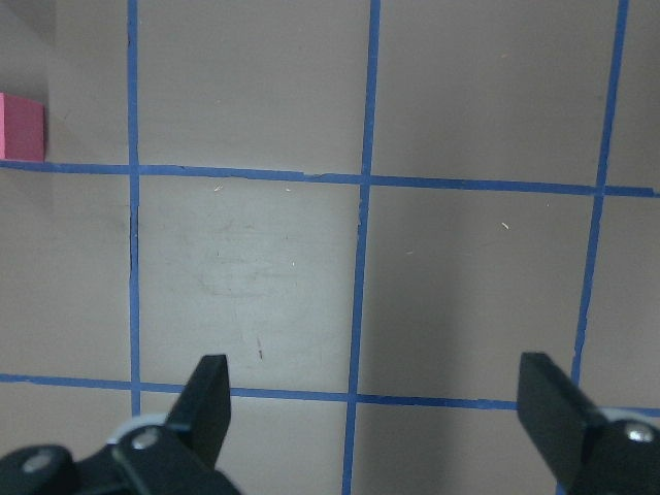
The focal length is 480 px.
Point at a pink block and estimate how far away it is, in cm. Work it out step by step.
Pixel: (22, 113)
Opposite edges: (22, 98), (22, 160)
Size in pixels = 160 - 98 = 62 px
Physical size: about 5.9 cm
Distance from the camera = focal length * physical size / size in pixels = 480 * 5.9 / 62 = 45.7 cm
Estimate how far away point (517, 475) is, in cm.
54.3
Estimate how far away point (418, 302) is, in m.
0.52
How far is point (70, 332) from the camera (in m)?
0.53
